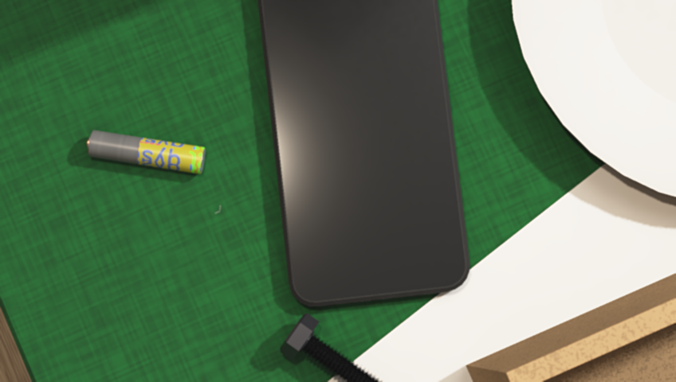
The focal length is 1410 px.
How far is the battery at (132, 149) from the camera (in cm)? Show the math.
Real size ≈ 4.5 cm
Edge pixels: (86, 142), (203, 160)
Size in pixels = sqrt((203 - 86)^2 + (160 - 142)^2) = 118 px
Distance from the camera = focal length * real size / size in pixels = 1410 * 4.5 / 118 = 53.8 cm
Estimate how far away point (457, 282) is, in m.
0.540
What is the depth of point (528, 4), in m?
0.543
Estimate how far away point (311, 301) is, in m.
0.538
